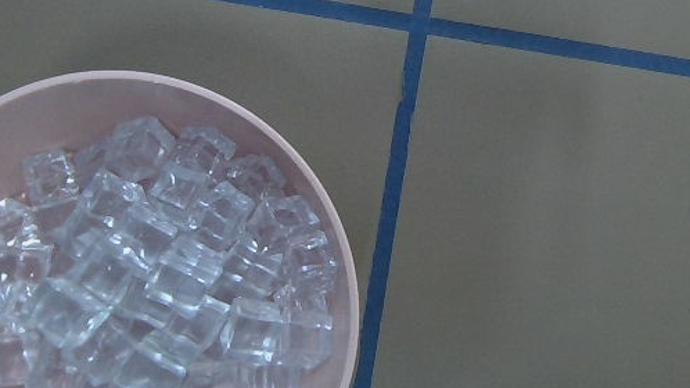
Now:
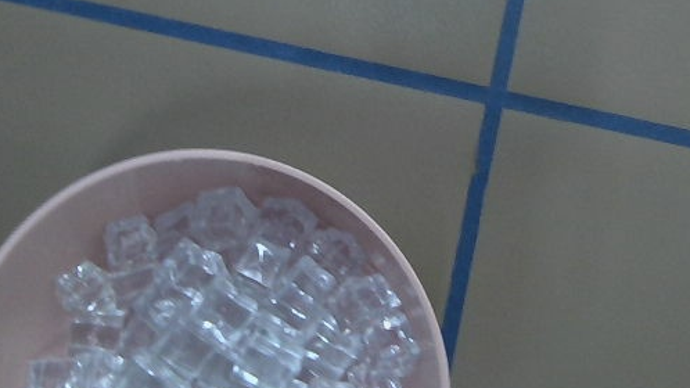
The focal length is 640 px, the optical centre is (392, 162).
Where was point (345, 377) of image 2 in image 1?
[271, 298]
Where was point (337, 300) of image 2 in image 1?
[257, 222]
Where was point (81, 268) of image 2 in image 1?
[1, 203]
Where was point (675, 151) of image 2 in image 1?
[600, 69]
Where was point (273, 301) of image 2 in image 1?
[194, 227]
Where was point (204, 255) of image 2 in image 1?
[123, 185]
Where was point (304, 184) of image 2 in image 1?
[206, 100]
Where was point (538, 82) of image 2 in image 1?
[460, 7]
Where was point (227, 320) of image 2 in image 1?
[147, 246]
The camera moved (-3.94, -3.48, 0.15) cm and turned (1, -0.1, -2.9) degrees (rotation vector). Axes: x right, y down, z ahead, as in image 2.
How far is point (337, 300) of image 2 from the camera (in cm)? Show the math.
Match in image 1: (257, 222)
Lens distortion: small
Corrected for the turn = (257, 222) rotated by (-1, 0.1, 2.9) degrees = (255, 226)
Disparity in x = 255 - 337 = -82 px
Pixels from centre = 255 - 392 = -137 px
Depth = (focal length · move right - pixels from centre · move ahead) / disparity = (640 · (-3.94) - (-137) · 0.15) / (-82) = (-2521.6 - (-20.55)) / (-82) = -2501.05 / (-82) = 30.5 cm
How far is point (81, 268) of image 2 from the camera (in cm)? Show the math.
Match in image 1: (1, 203)
Lens distortion: small
Corrected for the turn = (1, 203) rotated by (-1, 0.1, 2.9) degrees = (0, 194)
Disparity in x = 0 - 81 = -81 px
Pixels from centre = 0 - 392 = -392 px
Depth = (focal length · move right - pixels from centre · move ahead) / disparity = (640 · (-3.94) - (-392) · 0.15) / (-81) = (-2521.6 - (-58.8)) / (-81) = -2462.8 / (-81) = 30.4 cm
